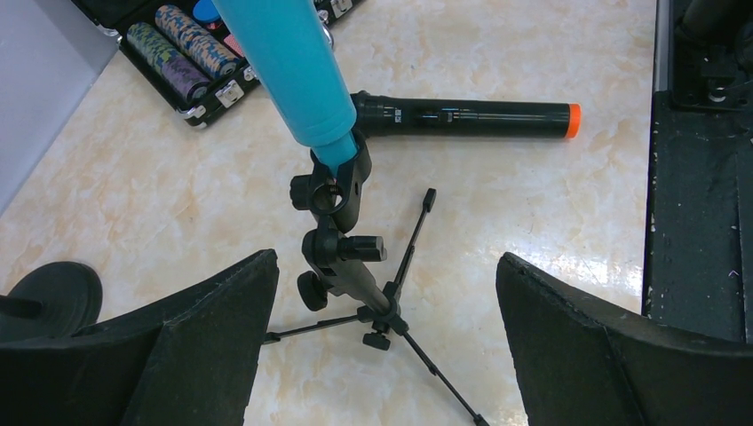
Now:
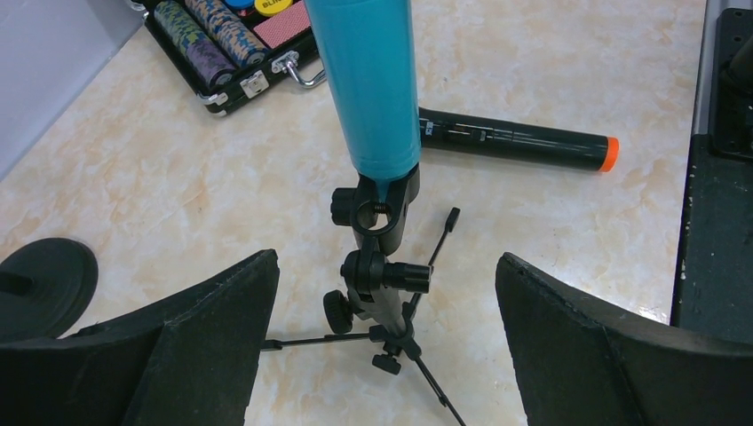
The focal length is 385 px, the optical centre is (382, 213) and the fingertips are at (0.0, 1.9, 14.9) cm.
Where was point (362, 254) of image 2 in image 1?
[318, 232]
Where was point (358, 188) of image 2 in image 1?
[313, 174]
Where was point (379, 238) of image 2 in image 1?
[334, 216]
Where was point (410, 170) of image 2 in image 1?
[358, 149]
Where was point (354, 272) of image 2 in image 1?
[311, 248]
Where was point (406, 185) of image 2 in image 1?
[353, 164]
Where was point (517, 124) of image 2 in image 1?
[483, 102]
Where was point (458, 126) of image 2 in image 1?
[426, 110]
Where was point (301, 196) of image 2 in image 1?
[285, 195]
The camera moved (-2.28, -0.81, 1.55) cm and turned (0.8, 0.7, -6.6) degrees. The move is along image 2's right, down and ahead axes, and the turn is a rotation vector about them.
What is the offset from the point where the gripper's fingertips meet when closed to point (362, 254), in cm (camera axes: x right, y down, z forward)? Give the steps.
Same point in image 1: (318, 232)
Lens distortion: small
With the camera's turn undone = (318, 232) rotated by (-0.8, -0.7, 6.6) degrees = (311, 230)
Disparity in x = 311 - 362 = -51 px
Pixels from centre = 311 - 382 = -71 px
Depth = (focal length * move right - pixels from centre * move ahead) / disparity = (385 * (-2.28) - (-71) * 1.55) / (-51) = (-877.8 - (-110.05)) / (-51) = -767.75 / (-51) = 15.1 cm
Right of the camera = (x - centre x) * depth / focal length = (362 - 382) * 15.1 / 385 = -0.8 cm
Down from the camera = (y - centre y) * depth / focal length = (254 - 213) * 15.1 / 385 = 1.6 cm
From the fingertips = (right, down, depth) - fingertips = (-0.8, 1.6, 15.1) - (0.0, 1.9, 14.9) = (-0.8, -0.3, 0.2) cm
Between the fingers? yes
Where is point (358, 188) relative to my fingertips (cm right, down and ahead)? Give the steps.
Same point in image 1: (313, 174)
Lens distortion: small
With the camera's turn undone = (313, 174) rotated by (-0.8, -0.7, 6.6) degrees = (313, 171)
Disparity in x = 313 - 358 = -45 px
Pixels from centre = 313 - 382 = -69 px
Depth = (focal length * move right - pixels from centre * move ahead) / disparity = (385 * (-2.28) - (-69) * 1.55) / (-45) = (-877.8 - (-106.95)) / (-45) = -770.85 / (-45) = 17.1 cm
Right of the camera = (x - centre x) * depth / focal length = (358 - 382) * 17.1 / 385 = -1.1 cm
Down from the camera = (y - centre y) * depth / focal length = (188 - 213) * 17.1 / 385 = -1.1 cm
From the fingertips = (right, down, depth) - fingertips = (-1.1, -1.1, 17.1) - (0.0, 1.9, 14.9) = (-1.1, -3.0, 2.2) cm
Between the fingers? no
